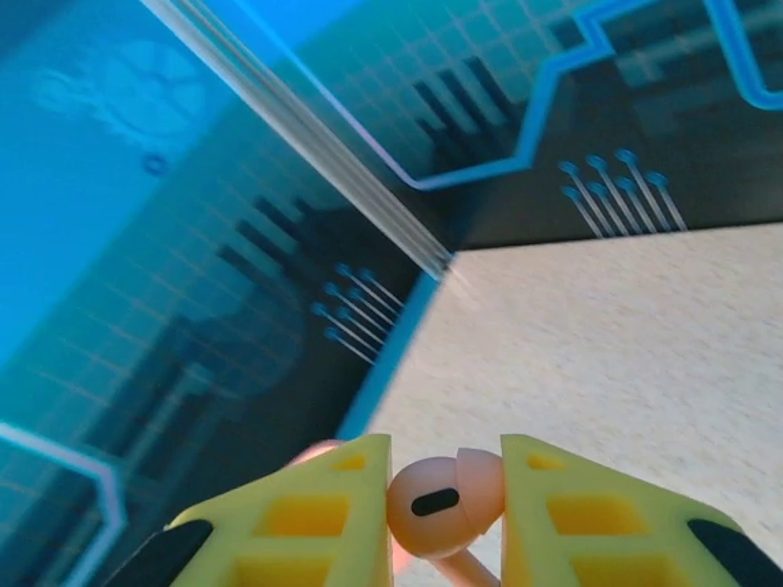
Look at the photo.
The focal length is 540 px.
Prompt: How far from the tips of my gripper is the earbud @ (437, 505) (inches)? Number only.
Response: 0.5

